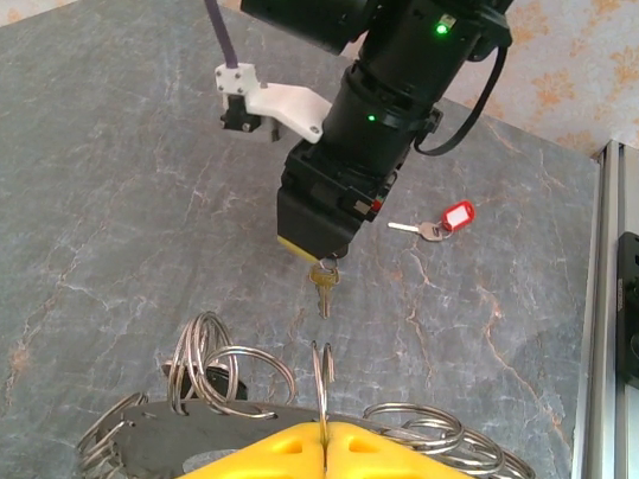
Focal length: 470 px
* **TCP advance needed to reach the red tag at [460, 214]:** 38 cm.
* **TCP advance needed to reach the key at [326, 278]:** 27 cm.
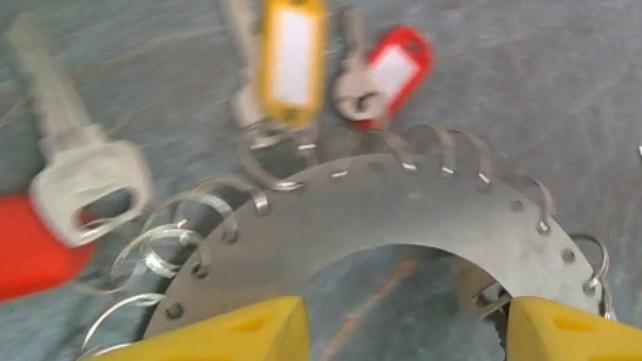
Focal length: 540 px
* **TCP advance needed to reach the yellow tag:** 9 cm.
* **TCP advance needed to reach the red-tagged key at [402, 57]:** 13 cm.
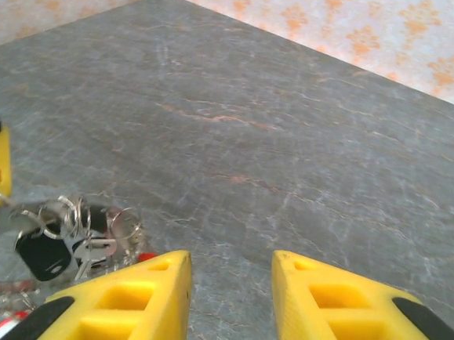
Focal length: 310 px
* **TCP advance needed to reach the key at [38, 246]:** 6 cm.
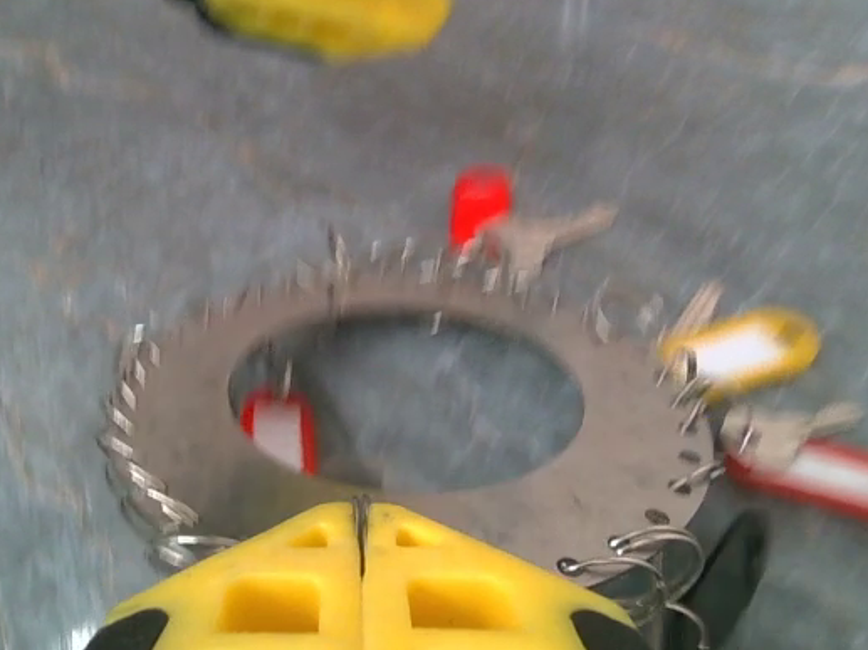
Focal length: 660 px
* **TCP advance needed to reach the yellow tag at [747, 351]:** 10 cm.
